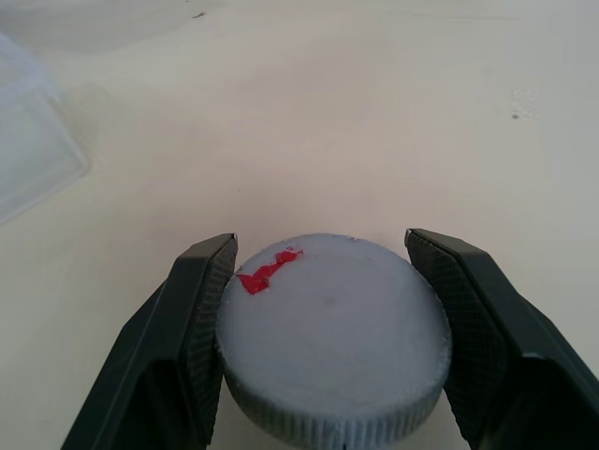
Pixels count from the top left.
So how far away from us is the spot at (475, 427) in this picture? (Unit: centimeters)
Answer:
6.4cm
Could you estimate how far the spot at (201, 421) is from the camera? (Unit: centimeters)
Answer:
6.3cm
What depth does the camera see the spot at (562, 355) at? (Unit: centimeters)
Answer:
5.6cm
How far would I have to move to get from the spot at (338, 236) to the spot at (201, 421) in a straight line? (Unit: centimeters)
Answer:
5.0cm
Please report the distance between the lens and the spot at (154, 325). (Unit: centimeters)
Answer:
6.0cm
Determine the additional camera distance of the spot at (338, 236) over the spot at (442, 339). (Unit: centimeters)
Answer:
2.3cm
